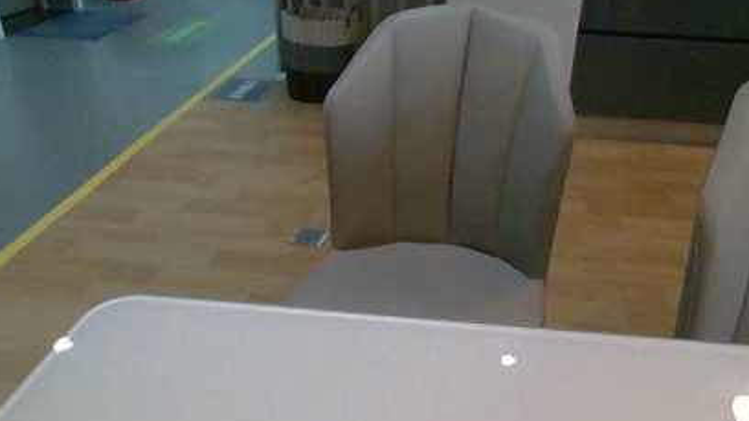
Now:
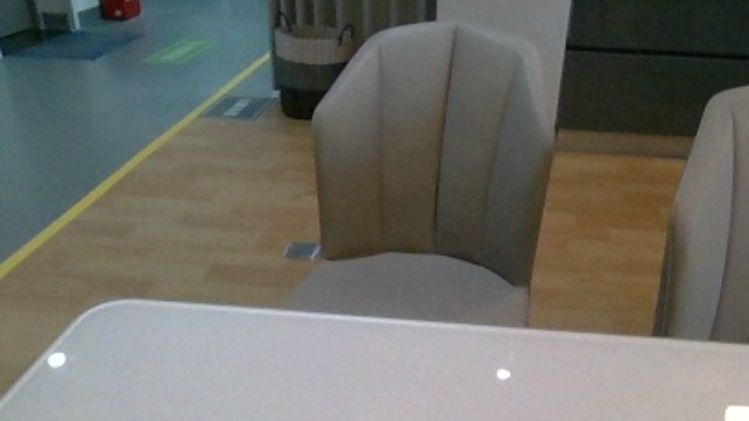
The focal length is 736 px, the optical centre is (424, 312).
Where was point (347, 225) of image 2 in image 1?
[359, 213]
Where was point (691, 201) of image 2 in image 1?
[718, 194]
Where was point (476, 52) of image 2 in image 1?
[493, 36]
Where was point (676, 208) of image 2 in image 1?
[704, 201]
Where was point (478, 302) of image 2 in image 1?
[493, 295]
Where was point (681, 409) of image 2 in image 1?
[719, 418]
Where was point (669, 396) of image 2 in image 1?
[705, 403]
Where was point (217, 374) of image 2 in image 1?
[230, 376]
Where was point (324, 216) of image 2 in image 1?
[334, 204]
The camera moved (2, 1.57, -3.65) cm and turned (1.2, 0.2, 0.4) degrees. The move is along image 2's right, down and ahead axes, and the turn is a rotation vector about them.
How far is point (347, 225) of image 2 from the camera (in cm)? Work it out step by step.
In image 1: (359, 213)
Lens distortion: small
Without the rotation = (359, 213) rotated by (-1.2, -0.2, -0.4) degrees = (356, 229)
Shift in x = 356 - 347 = 9 px, too small to triangulate
Depth by eye ~ 153.2 cm
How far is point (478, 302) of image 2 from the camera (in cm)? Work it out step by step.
In image 1: (493, 295)
Lens distortion: small
Without the rotation = (493, 295) rotated by (-1.2, -0.2, -0.4) degrees = (490, 310)
Shift in x = 490 - 478 = 12 px
Pixels from centre = 490 - 424 = 66 px
Depth = (focal length * move right - pixels from centre * move ahead) / shift = (736 * 2 - 66 * (-3.65)) / 12 = (1472 - (-240.9)) / 12 = 1712.9 / 12 = 142.7 cm
